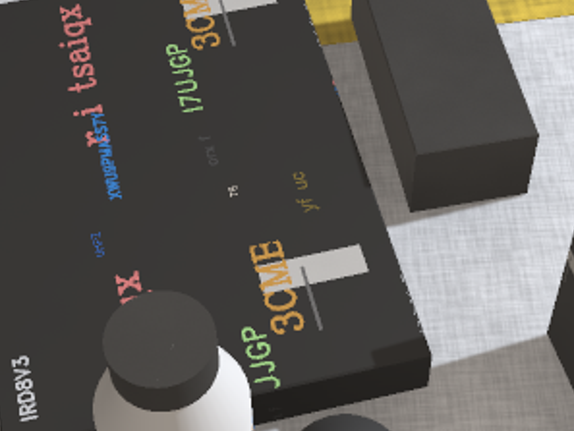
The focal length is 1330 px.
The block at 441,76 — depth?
~20 inches.

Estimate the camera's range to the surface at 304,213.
~19 inches.

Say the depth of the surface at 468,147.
~19 inches.

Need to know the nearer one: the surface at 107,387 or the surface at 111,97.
The surface at 107,387.

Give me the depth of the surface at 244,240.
~19 inches.

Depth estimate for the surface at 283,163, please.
~20 inches.

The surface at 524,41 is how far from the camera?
~22 inches.

